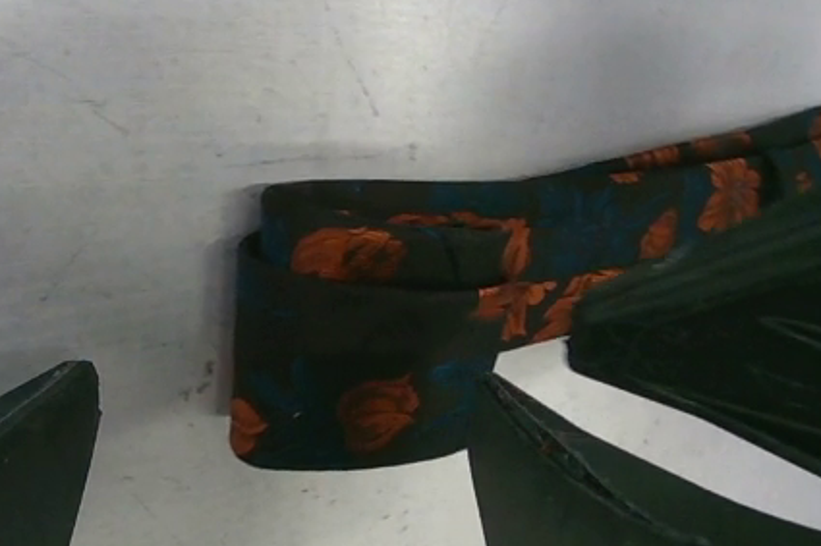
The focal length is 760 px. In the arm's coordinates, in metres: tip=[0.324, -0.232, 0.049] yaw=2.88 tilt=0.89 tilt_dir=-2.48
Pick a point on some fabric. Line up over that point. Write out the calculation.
Fabric: pixel (383, 290)
Going straight down, the gripper lands at: (242, 367)
Offset right in the image: about 0.022 m
Offset up in the image: about 0.017 m
Image right, in the arm's axes = (cos(yaw), sin(yaw)) = (cos(2.88), sin(2.88)) = (-0.966, 0.259)
Image up, in the arm's axes = (-sin(yaw), cos(yaw)) = (-0.259, -0.966)
Move = offset right * image right + offset up * image up = 0.022 * (-0.966, 0.259) + 0.017 * (-0.259, -0.966) = (-0.026, -0.011) m
New position = tip + move = (0.324, -0.232) + (-0.026, -0.011) = (0.298, -0.243) m
Distance to move = sqrt((-0.026)^2 + (-0.011)^2) = 0.028 m
Lined up already (within 0.02 m)? 0.028 >= 0.02, so no
